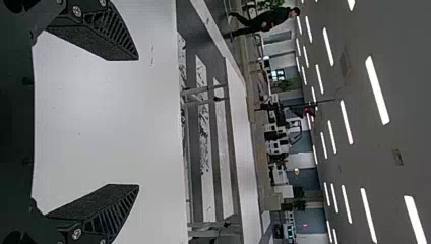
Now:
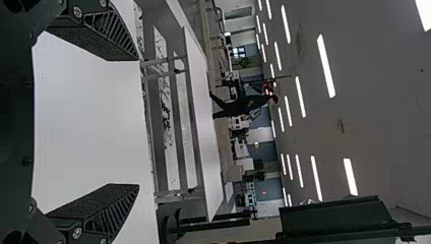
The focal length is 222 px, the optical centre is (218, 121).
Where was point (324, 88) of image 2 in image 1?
[375, 114]
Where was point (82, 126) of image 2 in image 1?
[118, 178]
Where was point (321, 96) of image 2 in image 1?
[372, 121]
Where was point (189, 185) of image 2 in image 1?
[225, 215]
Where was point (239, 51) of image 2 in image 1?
[278, 74]
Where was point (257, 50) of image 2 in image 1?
[297, 73]
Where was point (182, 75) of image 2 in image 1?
[221, 103]
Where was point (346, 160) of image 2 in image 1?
[407, 198]
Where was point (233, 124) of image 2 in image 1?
[271, 148]
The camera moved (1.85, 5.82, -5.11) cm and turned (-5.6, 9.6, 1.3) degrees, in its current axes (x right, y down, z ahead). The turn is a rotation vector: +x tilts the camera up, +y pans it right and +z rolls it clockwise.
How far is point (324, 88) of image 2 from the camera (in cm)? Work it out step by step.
In image 1: (375, 114)
Lens distortion: small
Without the rotation = (375, 114) rotated by (5.6, -9.6, -1.3) degrees = (325, 91)
Disparity in y = 91 - 88 = 3 px, too small to triangulate
Depth by eye ~ 462.4 cm
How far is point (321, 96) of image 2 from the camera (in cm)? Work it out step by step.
In image 1: (372, 121)
Lens distortion: small
Without the rotation = (372, 121) rotated by (5.6, -9.6, -1.3) degrees = (323, 97)
Disparity in x = 323 - 321 = 2 px, too small to triangulate
Depth by eye ~ 488.0 cm
